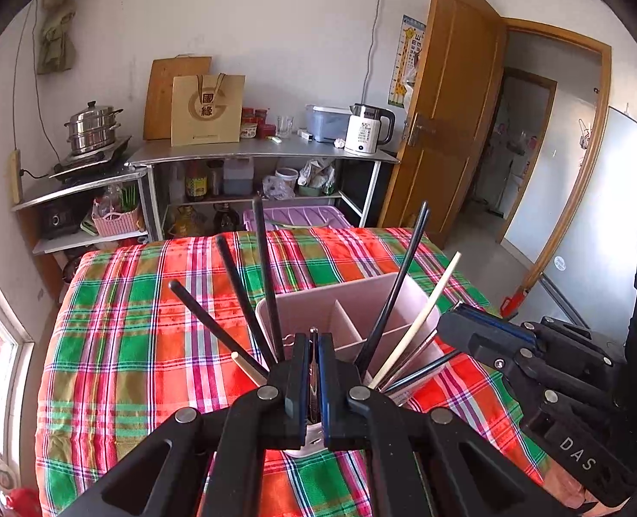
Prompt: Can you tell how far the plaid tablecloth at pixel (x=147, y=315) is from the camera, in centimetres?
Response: roughly 30.5 centimetres

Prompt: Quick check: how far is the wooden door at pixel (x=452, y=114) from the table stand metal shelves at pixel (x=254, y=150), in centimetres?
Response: roughly 107.0 centimetres

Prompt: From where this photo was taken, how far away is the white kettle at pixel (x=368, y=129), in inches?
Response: roughly 40.9 inches

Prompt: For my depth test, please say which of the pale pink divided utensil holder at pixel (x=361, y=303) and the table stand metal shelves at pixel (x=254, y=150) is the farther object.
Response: the table stand metal shelves

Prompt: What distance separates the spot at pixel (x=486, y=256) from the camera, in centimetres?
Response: roughly 214.4 centimetres

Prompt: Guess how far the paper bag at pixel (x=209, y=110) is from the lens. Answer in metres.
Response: roughly 0.914 metres

